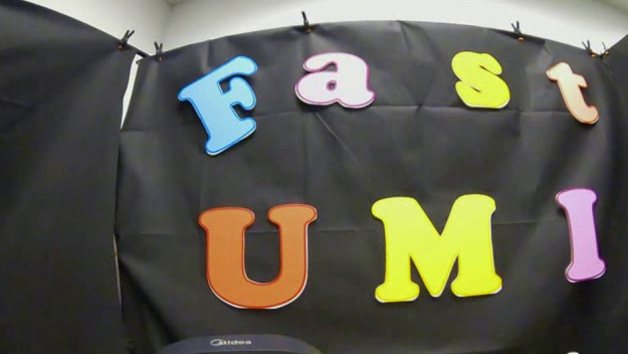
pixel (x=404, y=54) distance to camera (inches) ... 36.3
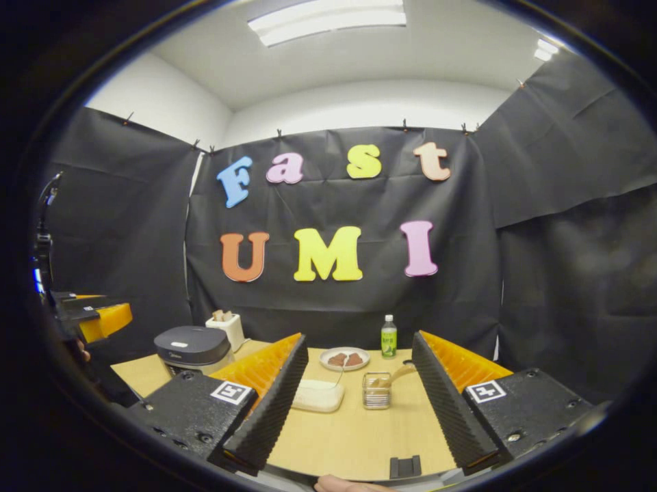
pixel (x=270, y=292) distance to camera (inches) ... 44.0
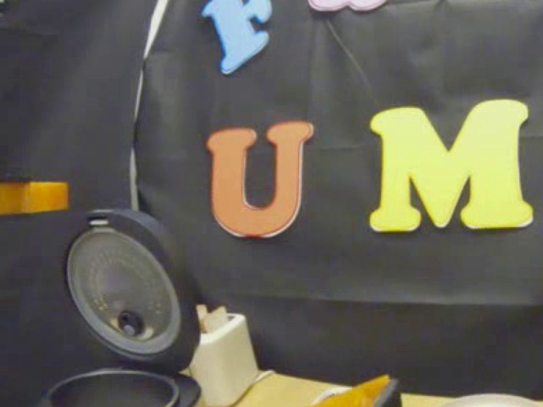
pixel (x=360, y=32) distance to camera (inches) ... 40.0
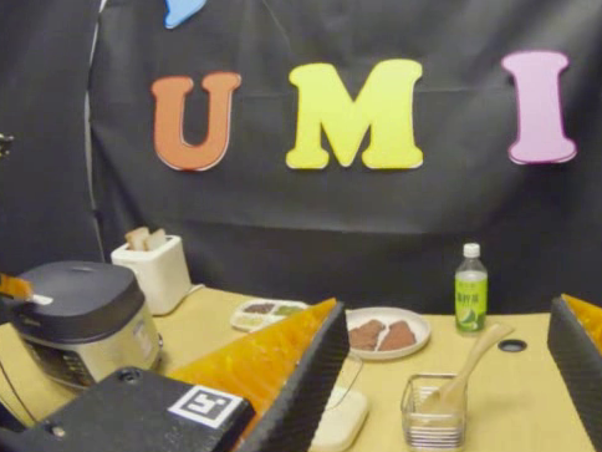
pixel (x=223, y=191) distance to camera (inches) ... 43.5
